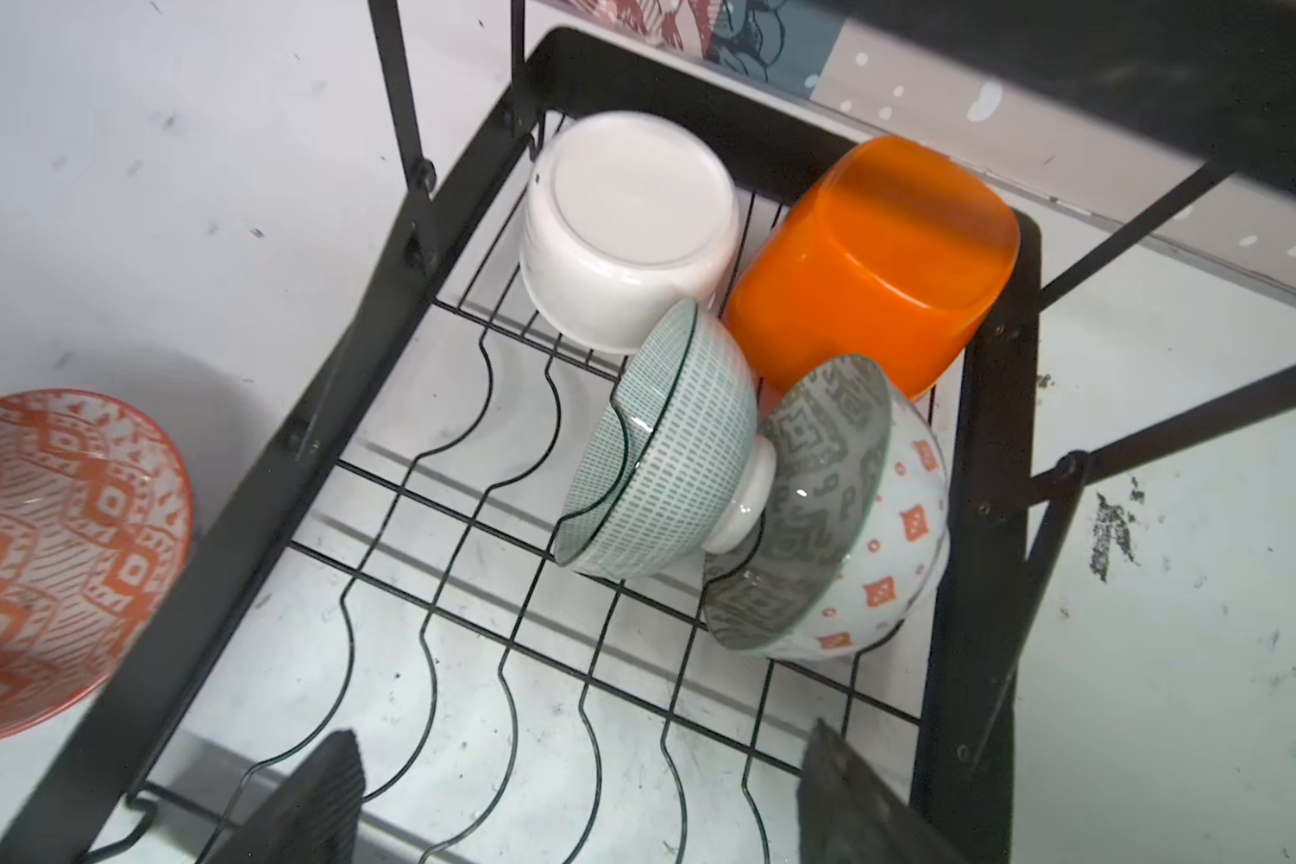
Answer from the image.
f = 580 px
In the frame, the dish rack @ x=624, y=829 relative to the patterned bowl @ x=854, y=564 is on the left.
In this picture, the dish rack @ x=624, y=829 is positioned, with respect to the orange bowl @ x=883, y=268, to the left.
The answer for where the patterned bowl @ x=854, y=564 is vertically in the image relative to the orange bowl @ x=883, y=268 is down.
